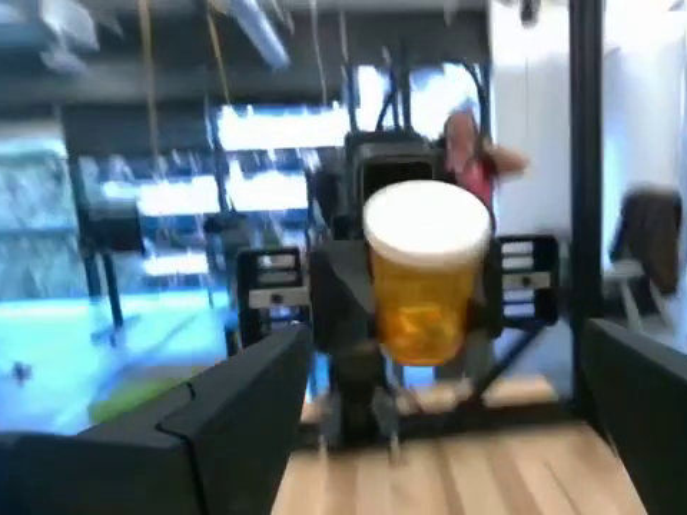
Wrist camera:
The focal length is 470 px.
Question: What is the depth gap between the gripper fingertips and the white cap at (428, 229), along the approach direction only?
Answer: It's 5.4 cm.

